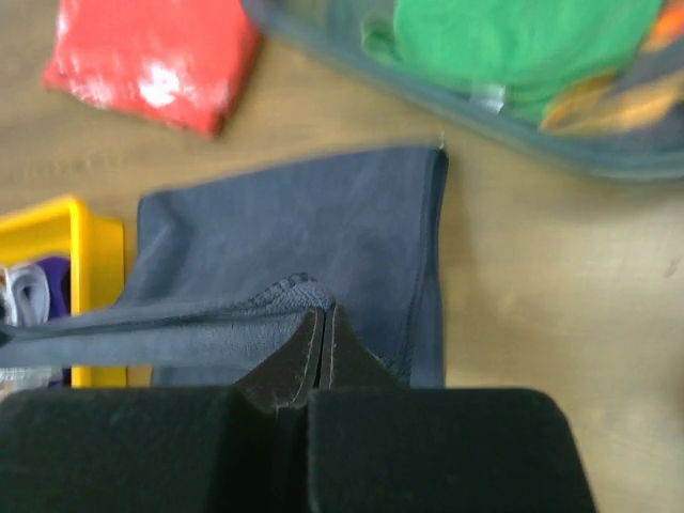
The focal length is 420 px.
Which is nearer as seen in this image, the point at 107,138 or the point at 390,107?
the point at 390,107

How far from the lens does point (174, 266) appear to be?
0.39m

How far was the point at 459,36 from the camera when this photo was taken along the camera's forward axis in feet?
0.93

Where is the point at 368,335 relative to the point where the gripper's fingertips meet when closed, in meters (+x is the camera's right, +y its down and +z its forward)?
(0.022, 0.033, 0.138)

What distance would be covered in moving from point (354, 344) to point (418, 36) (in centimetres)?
26.8

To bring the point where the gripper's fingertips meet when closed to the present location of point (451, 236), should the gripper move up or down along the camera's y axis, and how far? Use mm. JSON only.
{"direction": "up", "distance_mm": 36}

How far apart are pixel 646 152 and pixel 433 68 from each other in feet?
0.48

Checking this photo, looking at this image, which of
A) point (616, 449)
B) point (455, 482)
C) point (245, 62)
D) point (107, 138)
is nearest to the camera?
point (455, 482)

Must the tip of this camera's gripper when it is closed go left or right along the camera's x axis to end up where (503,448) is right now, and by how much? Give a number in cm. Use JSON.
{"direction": "right", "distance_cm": 1.8}

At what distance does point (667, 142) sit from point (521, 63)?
4.42 inches

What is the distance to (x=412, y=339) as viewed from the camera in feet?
0.93

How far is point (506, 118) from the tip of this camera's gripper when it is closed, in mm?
148

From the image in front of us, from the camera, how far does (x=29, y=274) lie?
0.40 meters

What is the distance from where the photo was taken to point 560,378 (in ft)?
0.89

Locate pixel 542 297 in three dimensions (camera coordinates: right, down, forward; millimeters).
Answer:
(132, 26, 279)

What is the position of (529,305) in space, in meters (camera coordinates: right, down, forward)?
(0.125, 0.031, 0.282)

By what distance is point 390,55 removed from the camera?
27.6 centimetres

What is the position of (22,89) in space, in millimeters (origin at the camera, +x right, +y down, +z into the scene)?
(-441, -232, 568)

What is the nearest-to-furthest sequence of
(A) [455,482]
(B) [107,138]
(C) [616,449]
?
(A) [455,482], (C) [616,449], (B) [107,138]

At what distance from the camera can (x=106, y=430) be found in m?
0.03

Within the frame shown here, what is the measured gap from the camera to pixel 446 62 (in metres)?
0.28

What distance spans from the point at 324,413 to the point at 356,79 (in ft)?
1.17

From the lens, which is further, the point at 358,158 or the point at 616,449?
the point at 358,158

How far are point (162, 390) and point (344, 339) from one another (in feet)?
0.25

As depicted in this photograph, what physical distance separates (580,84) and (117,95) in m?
0.42

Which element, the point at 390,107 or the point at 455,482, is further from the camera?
the point at 390,107

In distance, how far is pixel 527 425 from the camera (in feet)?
0.10
